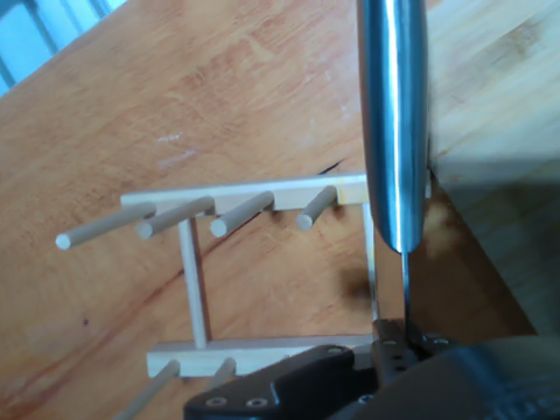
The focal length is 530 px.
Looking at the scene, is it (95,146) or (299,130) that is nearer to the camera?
(299,130)

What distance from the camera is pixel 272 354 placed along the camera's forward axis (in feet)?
1.24

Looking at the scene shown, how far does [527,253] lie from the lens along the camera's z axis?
12.61 inches

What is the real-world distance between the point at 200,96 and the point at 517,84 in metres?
0.20

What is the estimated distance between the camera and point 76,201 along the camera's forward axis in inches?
15.89

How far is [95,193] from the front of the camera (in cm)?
39.9

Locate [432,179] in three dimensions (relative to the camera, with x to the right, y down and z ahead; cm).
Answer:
(9.8, -2.0, 33.4)

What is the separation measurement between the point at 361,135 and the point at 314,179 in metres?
0.04

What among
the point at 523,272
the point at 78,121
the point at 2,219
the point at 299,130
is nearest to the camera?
the point at 523,272

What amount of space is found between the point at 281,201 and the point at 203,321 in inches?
4.50

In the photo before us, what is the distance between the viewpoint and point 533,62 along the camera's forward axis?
299mm

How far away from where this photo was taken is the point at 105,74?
0.38 m

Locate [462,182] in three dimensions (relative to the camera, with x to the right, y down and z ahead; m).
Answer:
(0.113, -0.017, 0.321)

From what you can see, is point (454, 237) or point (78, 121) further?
point (78, 121)

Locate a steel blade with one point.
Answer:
(393, 117)

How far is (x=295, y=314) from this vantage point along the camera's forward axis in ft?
1.25

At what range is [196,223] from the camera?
0.39 meters

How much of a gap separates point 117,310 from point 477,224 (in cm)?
27.2
